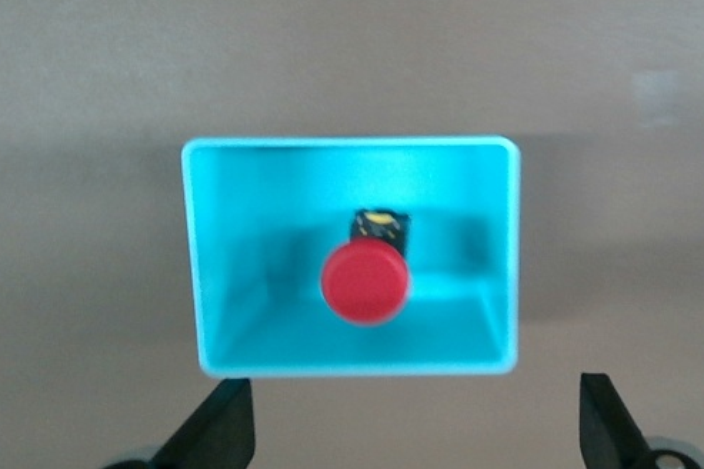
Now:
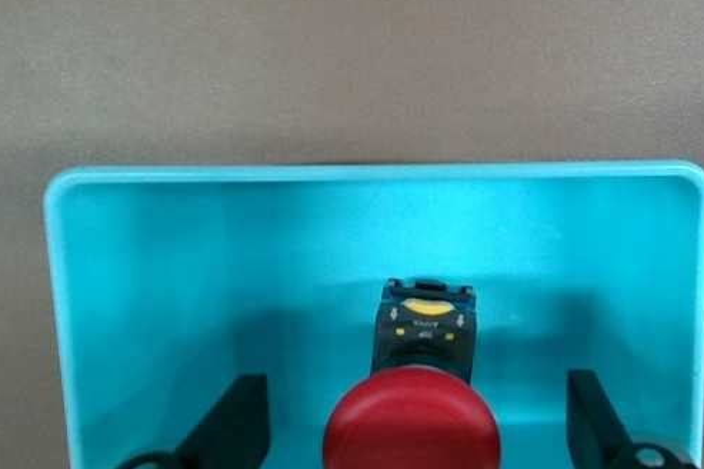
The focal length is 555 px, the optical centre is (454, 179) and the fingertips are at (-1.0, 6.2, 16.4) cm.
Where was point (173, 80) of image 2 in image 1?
[227, 85]
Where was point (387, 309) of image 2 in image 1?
[356, 219]
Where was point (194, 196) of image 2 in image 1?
[244, 157]
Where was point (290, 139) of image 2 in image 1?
[299, 122]
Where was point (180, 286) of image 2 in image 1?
[239, 212]
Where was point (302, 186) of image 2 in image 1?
[305, 151]
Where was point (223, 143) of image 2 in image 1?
[258, 124]
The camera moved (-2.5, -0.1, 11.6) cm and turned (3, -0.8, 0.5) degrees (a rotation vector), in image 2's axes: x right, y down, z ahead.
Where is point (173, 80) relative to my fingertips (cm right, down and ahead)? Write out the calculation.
Match in image 1: (227, 85)
Lens distortion: small
Without the rotation = (227, 85) rotated by (-3, 0.8, -0.5) degrees = (237, 117)
Shift in x = 237 − 173 = 64 px
Pixels from centre = 237 − 454 = -217 px
Depth = (focal length × move right − pixels from centre × move ahead) / shift = (555 × (-2.5) − (-217) × 11.6) / 64 = (-1387.5 − (-2517.2)) / 64 = 1129.7 / 64 = 17.7 cm
Right of the camera = (x − centre x) × depth / focal length = (173 − 454) × 17.7 / 555 = -9.0 cm
Down from the camera = (y − centre y) × depth / focal length = (80 − 179) × 17.7 / 555 = -3.2 cm
From the fingertips = (right, down, depth) − fingertips = (-9.0, -3.2, 17.7) − (-1.0, 6.2, 16.4) = (-8.0, -9.4, 1.3) cm
Between the fingers? no
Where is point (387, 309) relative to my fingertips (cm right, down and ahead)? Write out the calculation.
Match in image 1: (356, 219)
Lens distortion: small
Without the rotation = (356, 219) rotated by (-3, 0.8, -0.5) degrees = (364, 249)
Shift in y = 249 − 309 = -60 px
Pixels from centre = 249 − 179 = 70 px
Depth = (focal length × move down − pixels from centre × move ahead) / shift = (555 × (-0.1) − 70 × 11.6) / (-60) = (-55.5 − 812) / (-60) = -867.5 / (-60) = 14.5 cm
Right of the camera = (x − centre x) × depth / focal length = (387 − 454) × 14.5 / 555 = -1.8 cm
Down from the camera = (y − centre y) × depth / focal length = (309 − 179) × 14.5 / 555 = 3.4 cm
From the fingertips = (right, down, depth) − fingertips = (-1.8, 3.4, 14.5) − (-1.0, 6.2, 16.4) = (-0.8, -2.8, -1.9) cm
Between the fingers? no
